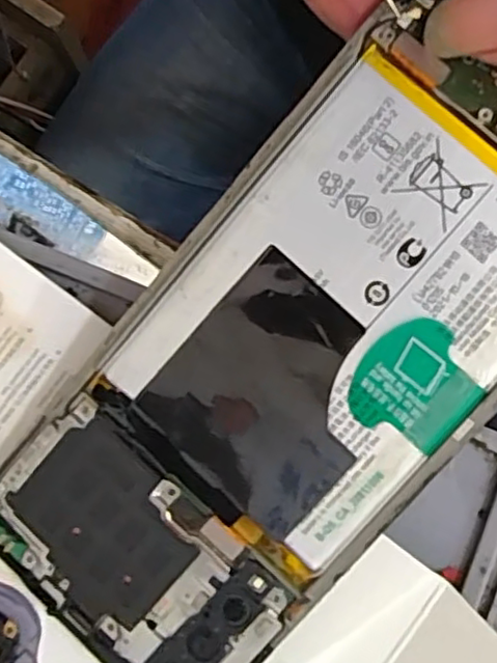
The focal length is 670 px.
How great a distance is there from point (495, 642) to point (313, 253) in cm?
9.3

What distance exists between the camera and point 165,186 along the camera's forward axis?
0.47 m

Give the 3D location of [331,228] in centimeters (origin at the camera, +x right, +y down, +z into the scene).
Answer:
(1.8, -2.2, 13.8)

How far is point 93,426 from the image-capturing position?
153mm

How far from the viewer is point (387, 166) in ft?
0.44

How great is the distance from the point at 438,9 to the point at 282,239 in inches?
2.16

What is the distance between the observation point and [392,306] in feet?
0.44

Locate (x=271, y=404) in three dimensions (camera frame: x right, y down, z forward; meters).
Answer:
(0.006, 0.015, 0.141)

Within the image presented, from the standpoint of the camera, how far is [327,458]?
5.47 inches

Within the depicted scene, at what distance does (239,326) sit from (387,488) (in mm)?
46

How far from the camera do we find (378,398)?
0.445 ft

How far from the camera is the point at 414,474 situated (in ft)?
0.45

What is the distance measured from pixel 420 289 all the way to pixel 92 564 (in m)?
0.09

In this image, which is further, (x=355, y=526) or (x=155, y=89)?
(x=155, y=89)

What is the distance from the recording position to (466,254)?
5.13 inches

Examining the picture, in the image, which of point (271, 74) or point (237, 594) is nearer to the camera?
point (237, 594)

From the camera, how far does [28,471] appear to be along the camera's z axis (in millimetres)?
158

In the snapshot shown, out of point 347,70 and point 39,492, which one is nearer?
point 347,70

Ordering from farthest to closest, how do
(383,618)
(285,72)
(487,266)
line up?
(285,72), (383,618), (487,266)

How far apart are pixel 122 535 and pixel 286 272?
68 millimetres

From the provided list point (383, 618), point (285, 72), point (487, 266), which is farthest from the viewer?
point (285, 72)

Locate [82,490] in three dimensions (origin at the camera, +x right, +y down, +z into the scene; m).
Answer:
(-0.036, 0.035, 0.153)

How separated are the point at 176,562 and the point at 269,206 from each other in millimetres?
80
